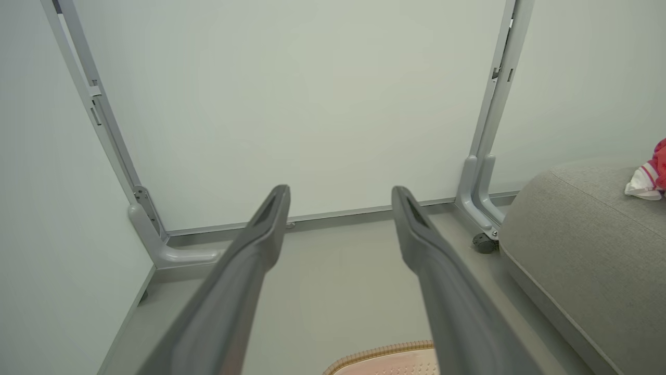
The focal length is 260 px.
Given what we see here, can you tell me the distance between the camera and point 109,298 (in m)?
0.437

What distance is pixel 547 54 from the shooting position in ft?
2.138

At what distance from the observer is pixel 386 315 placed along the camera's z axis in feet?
1.860

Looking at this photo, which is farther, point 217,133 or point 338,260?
point 338,260

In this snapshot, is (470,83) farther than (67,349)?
Yes

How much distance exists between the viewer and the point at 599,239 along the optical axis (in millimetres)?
394

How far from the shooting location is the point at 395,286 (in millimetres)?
632

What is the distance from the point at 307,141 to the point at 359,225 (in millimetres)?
342

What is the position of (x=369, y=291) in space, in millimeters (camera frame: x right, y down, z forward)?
(88, 269, 621)

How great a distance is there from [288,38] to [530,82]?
653mm

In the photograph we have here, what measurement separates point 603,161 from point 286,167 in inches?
27.10

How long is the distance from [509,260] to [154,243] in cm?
81.0

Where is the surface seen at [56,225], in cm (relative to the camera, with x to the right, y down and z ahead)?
(-40.1, 6.5, 34.8)

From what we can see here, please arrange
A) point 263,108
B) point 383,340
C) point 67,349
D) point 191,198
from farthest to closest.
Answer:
point 191,198
point 263,108
point 383,340
point 67,349

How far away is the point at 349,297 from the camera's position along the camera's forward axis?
606 millimetres

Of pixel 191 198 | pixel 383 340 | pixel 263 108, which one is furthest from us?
pixel 191 198

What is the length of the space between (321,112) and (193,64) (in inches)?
11.30

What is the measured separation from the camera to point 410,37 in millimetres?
573

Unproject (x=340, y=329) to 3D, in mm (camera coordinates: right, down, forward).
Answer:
(14, 317, 541)

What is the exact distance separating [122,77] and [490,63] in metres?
0.845

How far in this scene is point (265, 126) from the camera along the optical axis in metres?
0.605

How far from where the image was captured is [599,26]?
0.632 m
